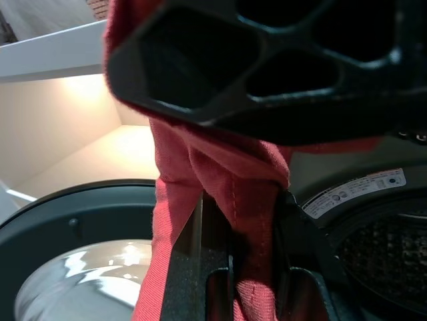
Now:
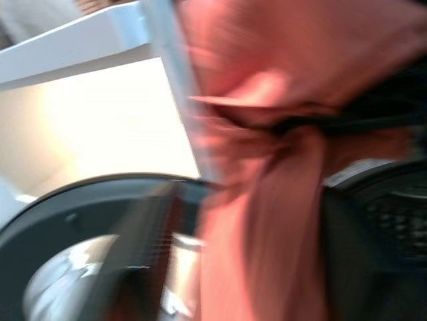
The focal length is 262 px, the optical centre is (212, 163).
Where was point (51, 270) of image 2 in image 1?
[47, 275]
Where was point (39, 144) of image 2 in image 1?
[31, 139]
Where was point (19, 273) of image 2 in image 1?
[12, 277]
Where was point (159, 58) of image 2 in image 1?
hidden
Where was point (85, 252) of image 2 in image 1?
[82, 258]
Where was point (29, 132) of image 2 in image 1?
[21, 126]
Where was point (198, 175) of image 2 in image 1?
hidden
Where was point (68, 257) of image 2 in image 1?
[65, 262]
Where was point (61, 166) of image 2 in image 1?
[52, 163]
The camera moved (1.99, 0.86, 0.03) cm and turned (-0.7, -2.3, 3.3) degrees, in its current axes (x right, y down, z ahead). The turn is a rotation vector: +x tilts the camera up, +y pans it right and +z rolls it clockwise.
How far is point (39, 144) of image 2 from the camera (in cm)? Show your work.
In image 1: (31, 139)
Lens distortion: small
With the camera's turn undone = (31, 139) rotated by (0.7, 2.3, -3.3) degrees = (45, 146)
Shift in x = 45 − 39 = 6 px, too small to triangulate
Estimated depth ≈ 85.0 cm
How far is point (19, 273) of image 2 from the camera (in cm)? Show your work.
In image 1: (12, 277)
Lens distortion: too large to triangulate
Estimated depth ≈ 30.4 cm
